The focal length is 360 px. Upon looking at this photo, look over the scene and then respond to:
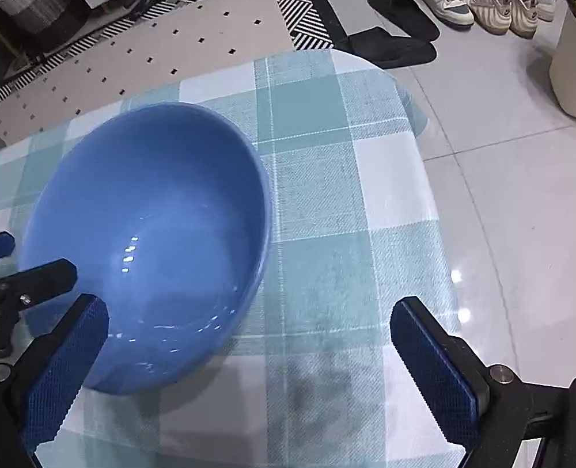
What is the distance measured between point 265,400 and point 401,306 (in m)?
0.14

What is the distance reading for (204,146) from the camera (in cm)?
20.2

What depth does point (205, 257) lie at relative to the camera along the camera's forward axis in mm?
235

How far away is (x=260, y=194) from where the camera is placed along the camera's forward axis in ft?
0.54

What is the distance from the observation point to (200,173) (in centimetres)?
22.1

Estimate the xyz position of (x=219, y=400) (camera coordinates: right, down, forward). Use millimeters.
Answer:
(-43, 112, 213)

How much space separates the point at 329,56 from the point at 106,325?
0.29 metres

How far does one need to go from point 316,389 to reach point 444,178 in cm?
62.4

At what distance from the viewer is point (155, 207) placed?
0.24m

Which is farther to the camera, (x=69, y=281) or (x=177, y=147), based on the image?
(x=177, y=147)

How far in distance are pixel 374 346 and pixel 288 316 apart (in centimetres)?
5.9

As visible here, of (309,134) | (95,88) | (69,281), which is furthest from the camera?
(95,88)

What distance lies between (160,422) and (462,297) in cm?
58.0

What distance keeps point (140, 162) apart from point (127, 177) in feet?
0.05

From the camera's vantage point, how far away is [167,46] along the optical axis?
3.407ft

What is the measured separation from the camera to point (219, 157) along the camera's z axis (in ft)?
0.66

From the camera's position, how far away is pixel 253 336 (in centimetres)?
22.5

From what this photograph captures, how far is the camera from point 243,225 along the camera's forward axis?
224mm

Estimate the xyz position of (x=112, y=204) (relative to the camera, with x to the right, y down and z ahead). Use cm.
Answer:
(-12.4, -1.9, 22.8)

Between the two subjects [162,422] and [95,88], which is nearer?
[162,422]

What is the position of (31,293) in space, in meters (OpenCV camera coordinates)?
(-0.121, 0.032, 0.135)

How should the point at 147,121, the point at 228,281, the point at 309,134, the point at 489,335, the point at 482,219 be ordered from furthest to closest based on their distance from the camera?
the point at 482,219
the point at 489,335
the point at 309,134
the point at 228,281
the point at 147,121
